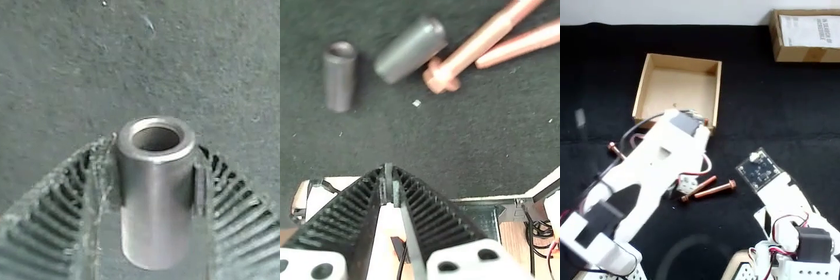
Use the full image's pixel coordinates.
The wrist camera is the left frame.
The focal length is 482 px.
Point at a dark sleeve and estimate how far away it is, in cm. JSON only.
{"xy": [152, 202], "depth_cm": 11.9}
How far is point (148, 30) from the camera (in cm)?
21.0
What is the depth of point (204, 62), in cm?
21.8
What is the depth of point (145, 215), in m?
0.122
